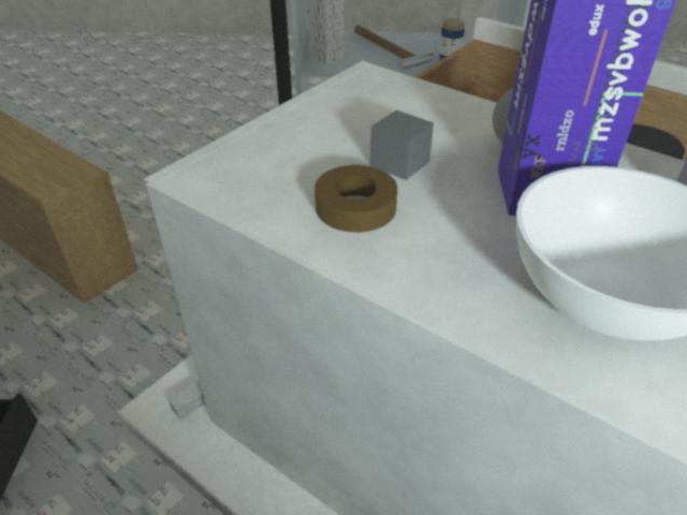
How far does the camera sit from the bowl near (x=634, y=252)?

Approximately 402 mm

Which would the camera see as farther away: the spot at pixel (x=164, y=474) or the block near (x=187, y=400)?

The spot at pixel (x=164, y=474)

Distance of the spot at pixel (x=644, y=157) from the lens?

Approximately 516 mm

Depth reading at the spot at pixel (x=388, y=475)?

Approximately 503 mm

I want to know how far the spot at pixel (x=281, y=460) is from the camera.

Approximately 637 mm

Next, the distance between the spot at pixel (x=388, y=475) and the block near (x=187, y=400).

Approximately 304 mm

